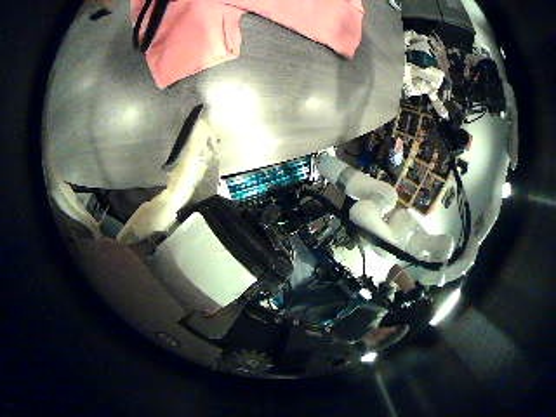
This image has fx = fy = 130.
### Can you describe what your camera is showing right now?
A fisheye view of a cluttered indoor space shows a shiny grey surface with pink fabric on it, a white robot arm, cables, a pale boxy object and a grid-like shelf, with bright lights at the lower right.

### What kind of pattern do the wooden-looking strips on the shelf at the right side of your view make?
A grid pattern

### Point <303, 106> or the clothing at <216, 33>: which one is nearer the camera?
It's the clothing at <216, 33>.

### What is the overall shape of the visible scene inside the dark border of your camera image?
Roughly circular

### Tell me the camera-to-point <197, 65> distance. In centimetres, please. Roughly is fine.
Its depth is about 17 centimeters.

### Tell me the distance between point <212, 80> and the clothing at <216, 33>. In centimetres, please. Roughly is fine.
The distance is about 8 centimeters.

